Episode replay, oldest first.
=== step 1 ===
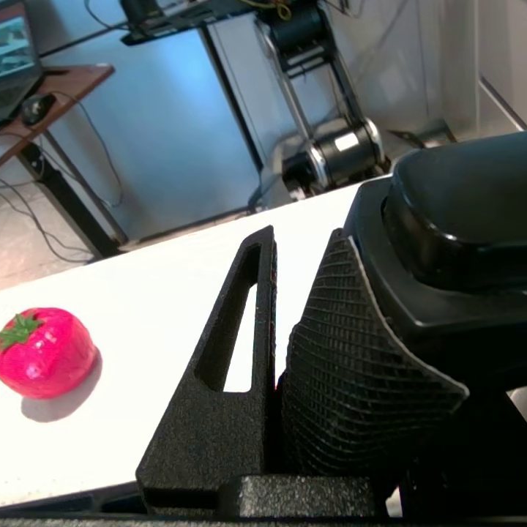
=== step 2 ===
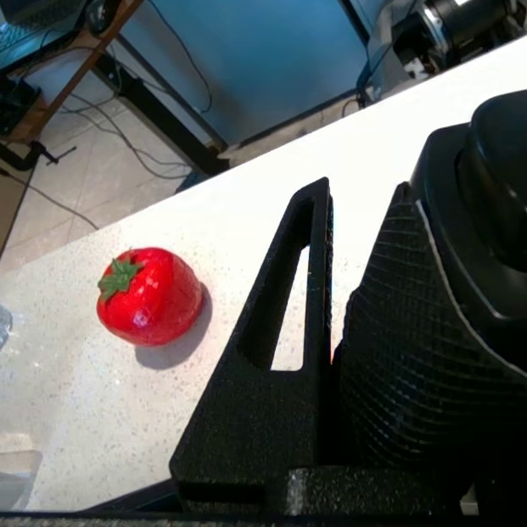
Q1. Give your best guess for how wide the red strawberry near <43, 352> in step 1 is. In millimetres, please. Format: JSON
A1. {"value_mm": 81}

